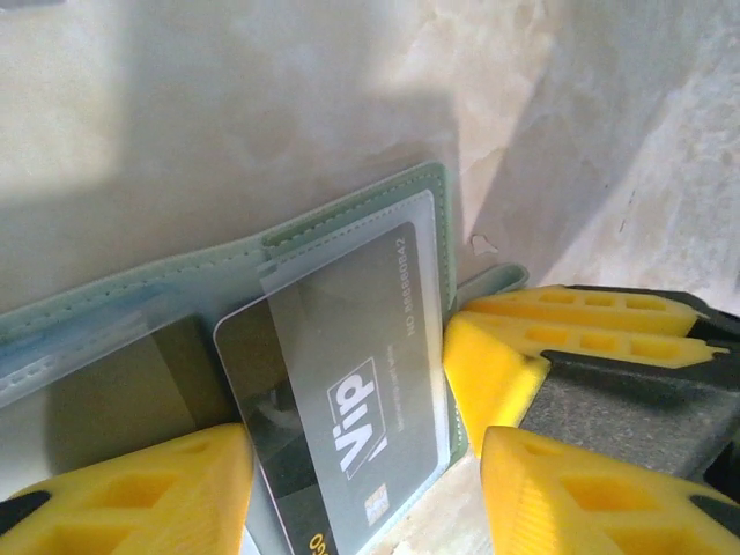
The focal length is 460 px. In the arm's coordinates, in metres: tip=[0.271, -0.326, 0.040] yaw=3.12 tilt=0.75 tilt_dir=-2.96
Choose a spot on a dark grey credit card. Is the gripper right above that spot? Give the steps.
Dark grey credit card: pixel (348, 393)
Where the gripper would land: (320, 414)
Offset right in the image ~ 0.009 m
Offset up in the image ~ 0.001 m
Image right, in the arm's axes = (cos(yaw), sin(yaw)) = (cos(3.12), sin(3.12)) = (-1.000, 0.022)
Image up, in the arm's axes = (-sin(yaw), cos(yaw)) = (-0.022, -1.000)
Move = offset right * image right + offset up * image up = 0.009 * (-1.000, 0.022) + 0.001 * (-0.022, -1.000) = (-0.009, -0.001) m
New position = tip + move = (0.271, -0.326) + (-0.009, -0.001) = (0.262, -0.327) m
Length of the move = sqrt((-0.009)**2 + (-0.001)**2) = 0.009 m
Lined up (within 0.02 m)? 0.009 < 0.02, so yes
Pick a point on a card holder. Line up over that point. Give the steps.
Card holder: pixel (348, 226)
Where the gripper would land: (320, 414)
Offset right in the image ~ 0.014 m
Offset up in the image ~ 0.041 m
Image right, in the arm's axes = (cos(yaw), sin(yaw)) = (cos(3.12), sin(3.12)) = (-1.000, 0.022)
Image up, in the arm's axes = (-sin(yaw), cos(yaw)) = (-0.022, -1.000)
Move = offset right * image right + offset up * image up = 0.014 * (-1.000, 0.022) + 0.041 * (-0.022, -1.000) = (-0.015, -0.041) m
New position = tip + move = (0.271, -0.326) + (-0.015, -0.041) = (0.256, -0.367) m
Length of the move = sqrt((-0.015)**2 + (-0.041)**2) = 0.044 m
Already lined up (within 0.02 m)? 0.044 >= 0.02, so no
